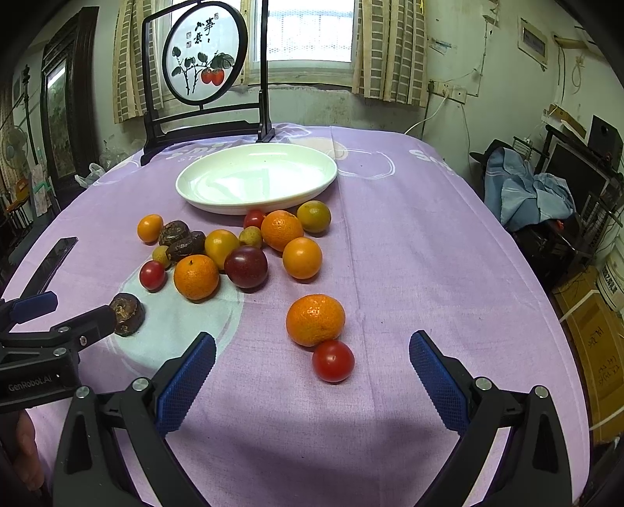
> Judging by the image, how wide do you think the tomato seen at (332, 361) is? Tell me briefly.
In reality, the tomato seen at (332, 361) is 1.1 inches wide.
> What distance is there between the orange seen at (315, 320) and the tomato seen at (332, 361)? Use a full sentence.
The distance of the orange seen at (315, 320) from the tomato seen at (332, 361) is about 1.2 inches.
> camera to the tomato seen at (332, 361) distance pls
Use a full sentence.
Relative to the camera, the tomato seen at (332, 361) sits at a depth of 5.8 inches.
